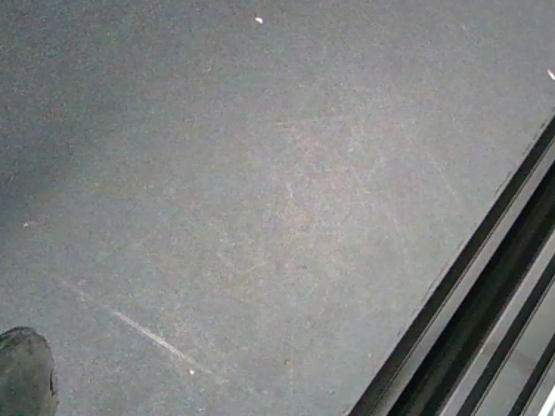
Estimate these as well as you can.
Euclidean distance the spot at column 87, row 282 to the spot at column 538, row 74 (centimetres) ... 23.5
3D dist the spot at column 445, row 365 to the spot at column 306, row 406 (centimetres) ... 7.7
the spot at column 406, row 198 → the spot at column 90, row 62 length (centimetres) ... 13.7
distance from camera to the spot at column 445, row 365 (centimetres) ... 26.9
